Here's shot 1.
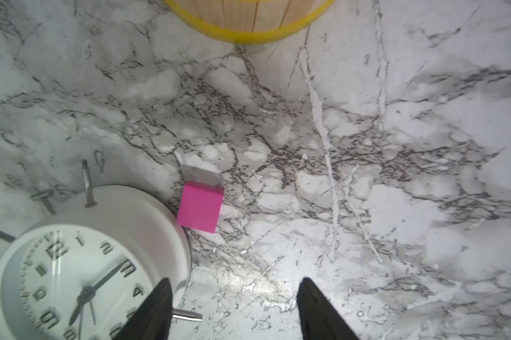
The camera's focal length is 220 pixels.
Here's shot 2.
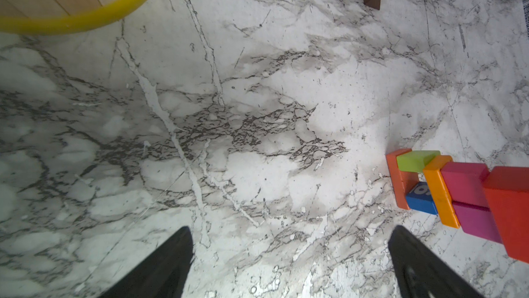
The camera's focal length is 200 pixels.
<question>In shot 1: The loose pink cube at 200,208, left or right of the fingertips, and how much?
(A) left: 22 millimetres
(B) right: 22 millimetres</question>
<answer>A</answer>
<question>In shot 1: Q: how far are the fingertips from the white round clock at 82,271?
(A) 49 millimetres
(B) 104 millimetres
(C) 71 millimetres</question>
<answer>B</answer>
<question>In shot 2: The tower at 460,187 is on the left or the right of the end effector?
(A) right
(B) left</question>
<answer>A</answer>
